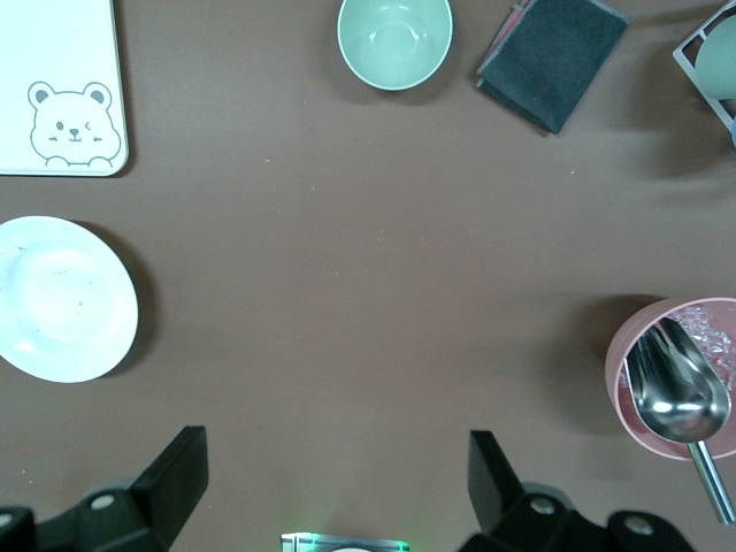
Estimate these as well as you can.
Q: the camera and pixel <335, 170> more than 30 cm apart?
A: yep
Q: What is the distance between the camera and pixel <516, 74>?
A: about 49.5 cm
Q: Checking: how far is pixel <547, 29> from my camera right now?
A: about 48.5 cm
